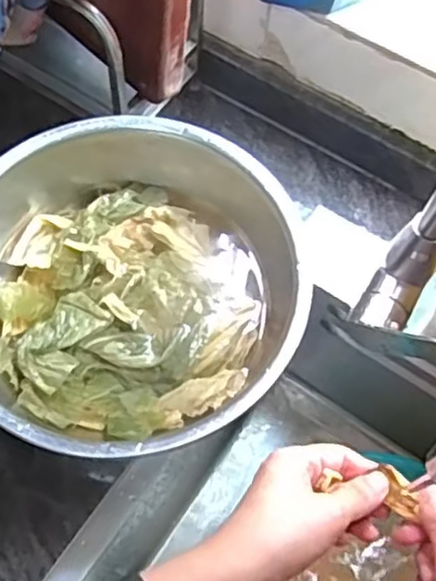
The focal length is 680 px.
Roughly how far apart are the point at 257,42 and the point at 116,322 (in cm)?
30.7

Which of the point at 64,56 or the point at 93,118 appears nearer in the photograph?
the point at 93,118

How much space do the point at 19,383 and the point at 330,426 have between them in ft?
1.314

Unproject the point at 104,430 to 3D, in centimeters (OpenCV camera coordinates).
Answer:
(-8.9, 11.0, 53.1)

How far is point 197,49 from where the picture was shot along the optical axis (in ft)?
2.174

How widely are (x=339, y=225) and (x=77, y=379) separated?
0.283 meters

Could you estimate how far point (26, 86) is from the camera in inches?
27.58

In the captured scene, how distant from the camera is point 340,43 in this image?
0.597 m

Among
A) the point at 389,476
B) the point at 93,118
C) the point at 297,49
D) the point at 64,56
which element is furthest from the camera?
the point at 64,56

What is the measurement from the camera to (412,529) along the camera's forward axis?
412 millimetres

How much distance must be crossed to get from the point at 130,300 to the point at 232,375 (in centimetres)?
10.4

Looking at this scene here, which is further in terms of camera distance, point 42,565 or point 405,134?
point 405,134

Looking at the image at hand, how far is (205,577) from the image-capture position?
0.347 m

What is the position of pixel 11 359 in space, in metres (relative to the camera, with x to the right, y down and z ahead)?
(-0.167, 0.056, 0.543)

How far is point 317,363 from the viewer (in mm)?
792

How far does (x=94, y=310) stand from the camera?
1.824 feet

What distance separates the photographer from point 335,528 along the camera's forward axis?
376 mm

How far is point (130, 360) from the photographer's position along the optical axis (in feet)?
1.766

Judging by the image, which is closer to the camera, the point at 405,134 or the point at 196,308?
the point at 196,308

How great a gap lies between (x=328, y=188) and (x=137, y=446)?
0.343 metres

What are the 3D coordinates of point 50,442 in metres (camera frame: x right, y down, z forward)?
(-0.110, 0.100, 0.443)

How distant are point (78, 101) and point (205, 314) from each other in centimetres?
30.3

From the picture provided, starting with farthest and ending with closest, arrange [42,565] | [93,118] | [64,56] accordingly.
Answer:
[64,56] → [93,118] → [42,565]
